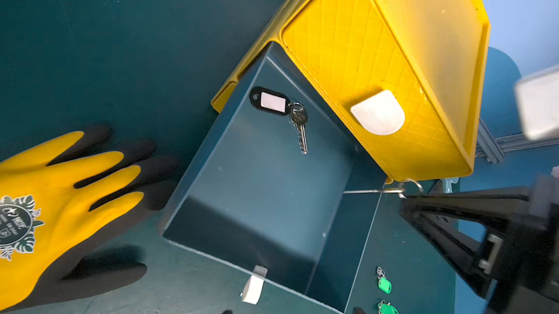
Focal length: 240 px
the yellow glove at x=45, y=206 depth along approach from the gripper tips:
0.093 metres
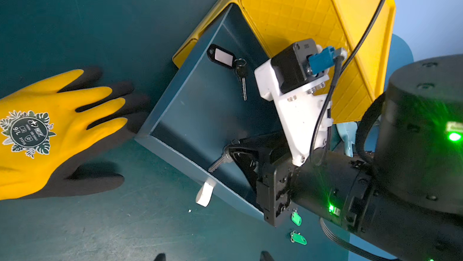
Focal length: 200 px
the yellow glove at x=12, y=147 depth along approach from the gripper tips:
0.096 metres
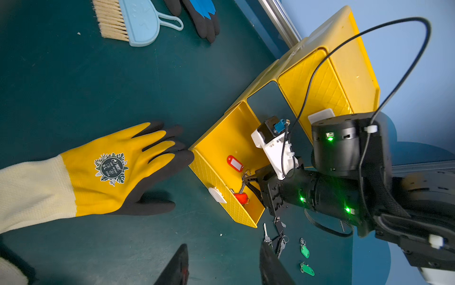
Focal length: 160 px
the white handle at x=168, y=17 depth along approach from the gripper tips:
0.335 metres
